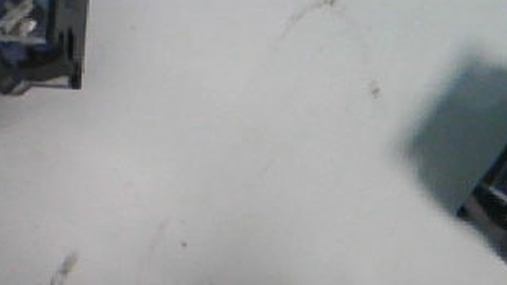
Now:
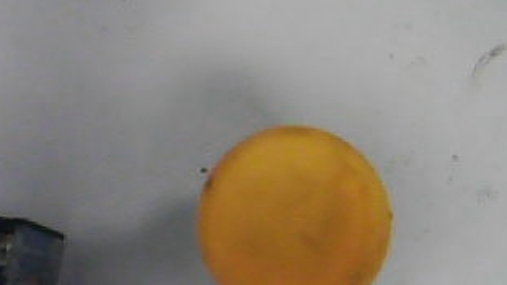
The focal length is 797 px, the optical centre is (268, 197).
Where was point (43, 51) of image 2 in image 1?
out of view
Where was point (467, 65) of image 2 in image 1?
out of view
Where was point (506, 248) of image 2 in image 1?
out of view
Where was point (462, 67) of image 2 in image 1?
out of view
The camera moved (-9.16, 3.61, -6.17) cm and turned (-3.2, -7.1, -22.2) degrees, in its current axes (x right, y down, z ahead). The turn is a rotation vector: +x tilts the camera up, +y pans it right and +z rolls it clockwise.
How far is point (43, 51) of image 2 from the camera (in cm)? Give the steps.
Match in image 1: out of view, so can't triangulate
Estimated depth ≈ 24.8 cm
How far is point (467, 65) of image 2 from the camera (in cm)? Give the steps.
Match in image 1: out of view, so can't triangulate
Estimated depth ≈ 24.4 cm
